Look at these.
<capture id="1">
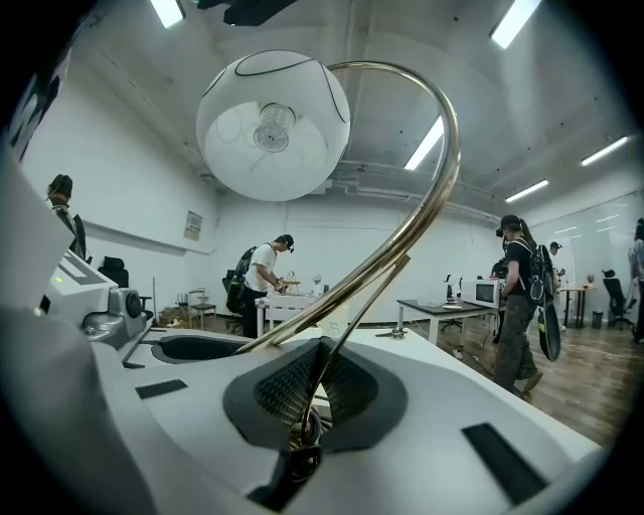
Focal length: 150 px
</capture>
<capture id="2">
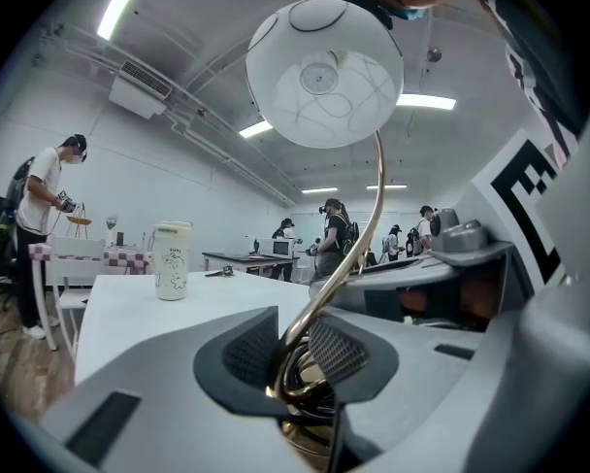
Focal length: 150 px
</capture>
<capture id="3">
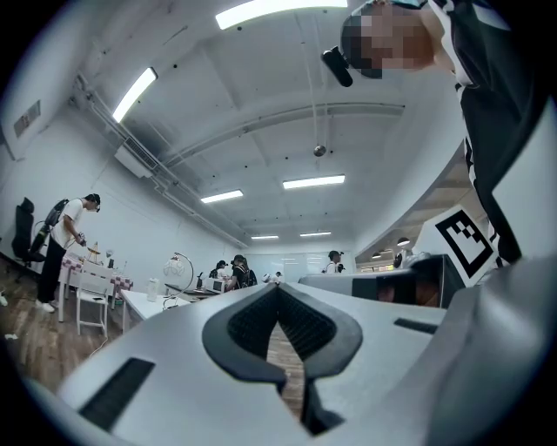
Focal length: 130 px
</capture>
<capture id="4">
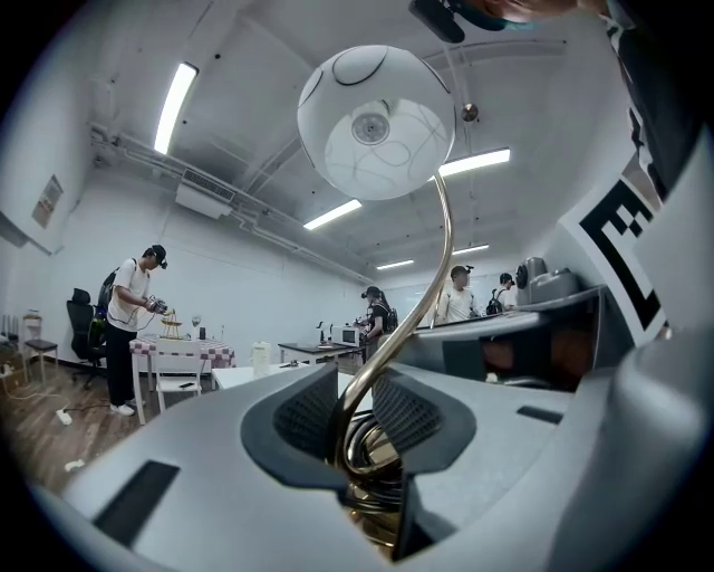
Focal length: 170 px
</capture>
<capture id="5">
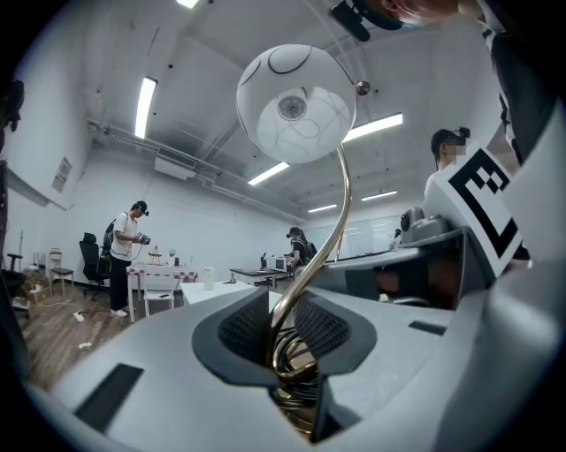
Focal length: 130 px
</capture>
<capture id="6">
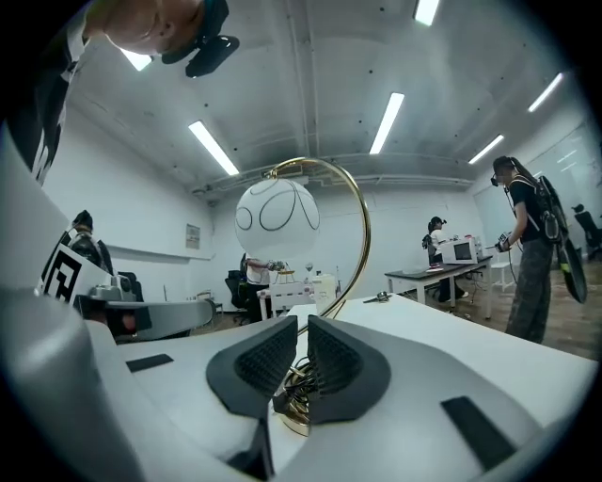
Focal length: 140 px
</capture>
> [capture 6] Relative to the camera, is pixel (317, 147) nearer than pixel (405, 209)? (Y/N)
Y
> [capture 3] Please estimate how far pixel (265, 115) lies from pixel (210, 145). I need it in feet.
Looks like 4.2 ft.
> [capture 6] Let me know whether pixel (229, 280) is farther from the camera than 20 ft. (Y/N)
N
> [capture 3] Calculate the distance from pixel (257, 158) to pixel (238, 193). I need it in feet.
It comes to 3.1 ft.
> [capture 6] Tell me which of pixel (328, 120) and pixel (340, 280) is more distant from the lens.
Pixel (340, 280) is further away.
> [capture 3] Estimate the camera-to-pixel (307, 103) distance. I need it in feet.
Around 5.3 ft.
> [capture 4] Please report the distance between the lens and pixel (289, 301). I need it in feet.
Roughly 12.6 ft.
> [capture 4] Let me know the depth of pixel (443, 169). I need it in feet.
Around 5.4 ft.
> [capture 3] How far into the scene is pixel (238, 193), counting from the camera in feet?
9.1 ft from the camera.
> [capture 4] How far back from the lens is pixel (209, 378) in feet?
I'd say 6.2 ft.
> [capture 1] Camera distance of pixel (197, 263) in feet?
Depth: 8.6 ft.
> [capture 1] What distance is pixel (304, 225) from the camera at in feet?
Around 10.2 ft.
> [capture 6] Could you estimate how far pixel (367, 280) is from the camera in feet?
About 9.7 ft from the camera.
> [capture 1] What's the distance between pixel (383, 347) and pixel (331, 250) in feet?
Roughly 8.6 ft in a straight line.
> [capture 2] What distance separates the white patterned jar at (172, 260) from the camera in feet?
About 0.9 ft.
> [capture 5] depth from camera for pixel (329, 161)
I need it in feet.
Its depth is about 11.4 ft.
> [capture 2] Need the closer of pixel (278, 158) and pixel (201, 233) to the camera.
Pixel (201, 233) is closer to the camera.
